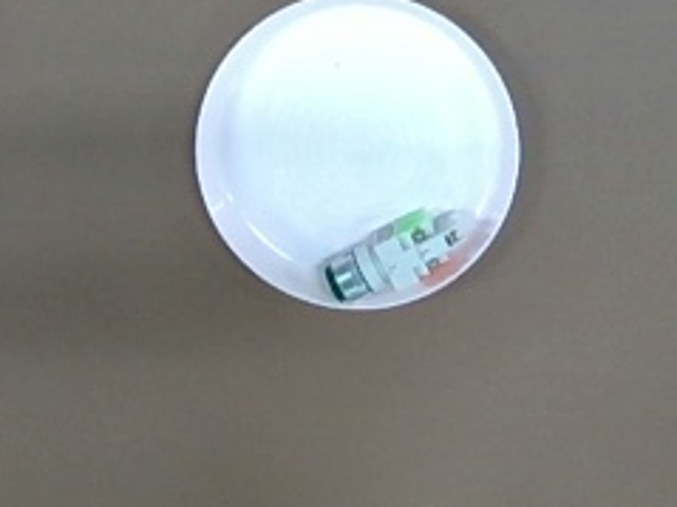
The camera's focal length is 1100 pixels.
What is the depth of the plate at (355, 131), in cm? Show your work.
True span ≈ 18.5 cm
Edges: (196, 150), (519, 150)
Span in the image = 519 − 196 = 323 px
Distance = focal length × true span ÷ span in the image = 1100 × 18.5 ÷ 323 = 63.0 cm
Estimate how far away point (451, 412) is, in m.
0.668
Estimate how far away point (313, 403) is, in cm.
67.1
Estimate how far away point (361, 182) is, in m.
0.643
